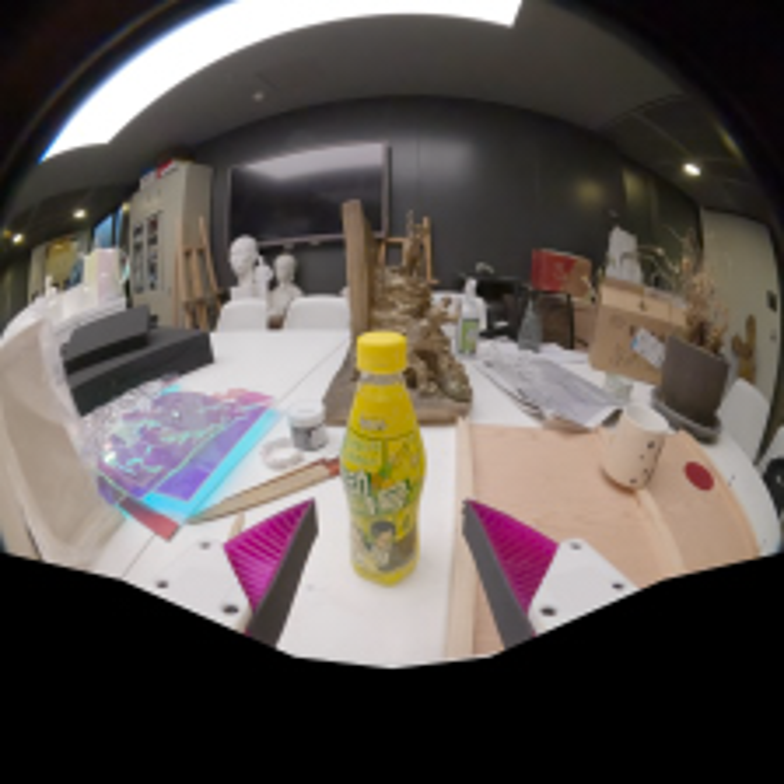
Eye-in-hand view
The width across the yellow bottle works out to 58 millimetres.
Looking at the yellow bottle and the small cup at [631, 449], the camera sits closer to the yellow bottle.
